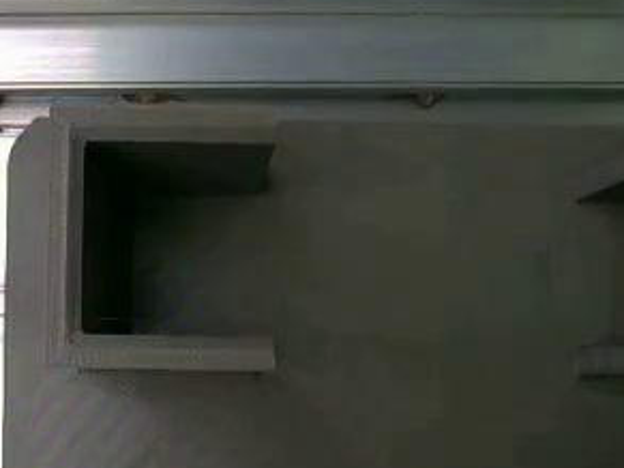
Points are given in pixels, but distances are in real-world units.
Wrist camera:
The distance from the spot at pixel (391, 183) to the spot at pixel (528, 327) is 3.8 cm.
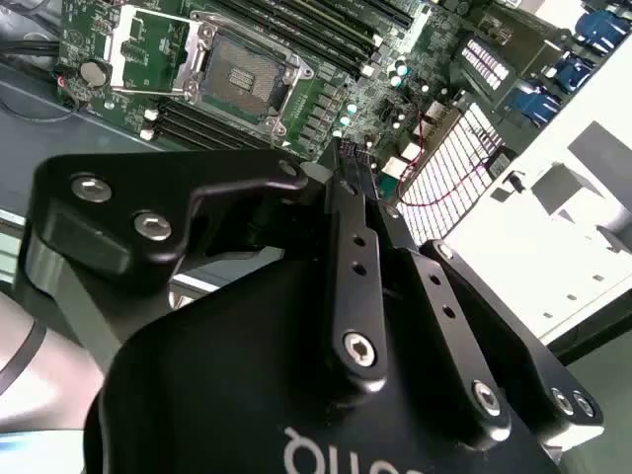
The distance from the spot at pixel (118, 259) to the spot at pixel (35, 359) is 41.6 cm.
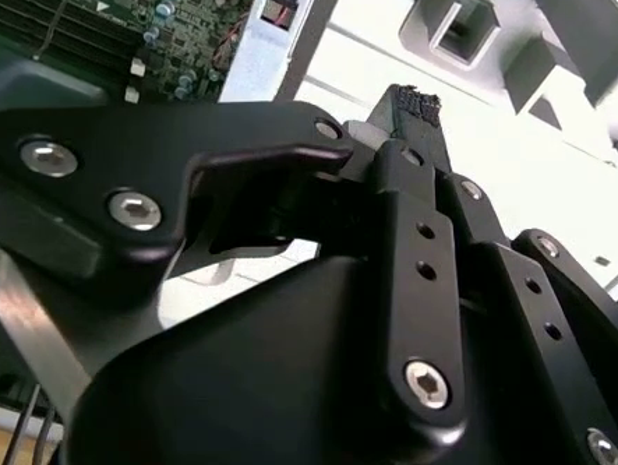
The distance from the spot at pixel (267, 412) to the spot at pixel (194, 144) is 4.8 cm.
